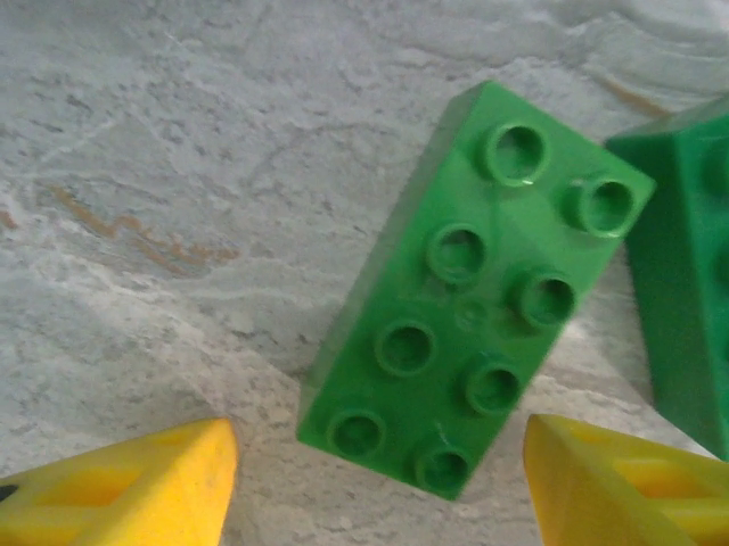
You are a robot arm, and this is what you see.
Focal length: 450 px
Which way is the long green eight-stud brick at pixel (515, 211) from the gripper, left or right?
Right.
